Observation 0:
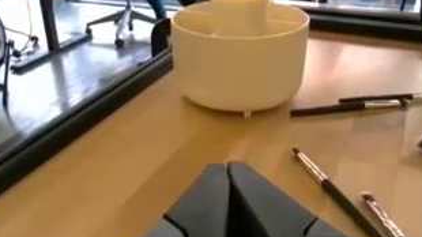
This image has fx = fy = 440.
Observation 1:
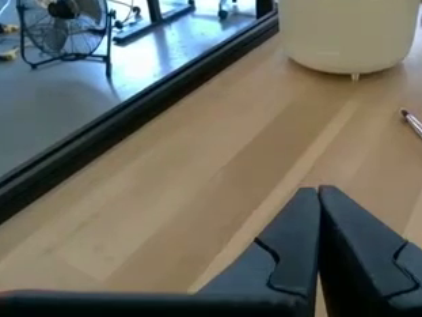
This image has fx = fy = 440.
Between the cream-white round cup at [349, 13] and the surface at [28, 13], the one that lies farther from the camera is the surface at [28, 13].
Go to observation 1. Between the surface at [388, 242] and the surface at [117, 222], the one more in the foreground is the surface at [388, 242].
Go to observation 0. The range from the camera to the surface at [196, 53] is 444 mm.
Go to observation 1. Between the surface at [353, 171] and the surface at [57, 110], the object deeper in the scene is the surface at [57, 110].
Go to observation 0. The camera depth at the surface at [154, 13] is 3187 mm.
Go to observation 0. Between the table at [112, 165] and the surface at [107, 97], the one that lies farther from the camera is the surface at [107, 97].
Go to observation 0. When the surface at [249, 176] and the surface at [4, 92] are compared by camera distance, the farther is the surface at [4, 92].
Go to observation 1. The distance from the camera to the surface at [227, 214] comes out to 302 mm.
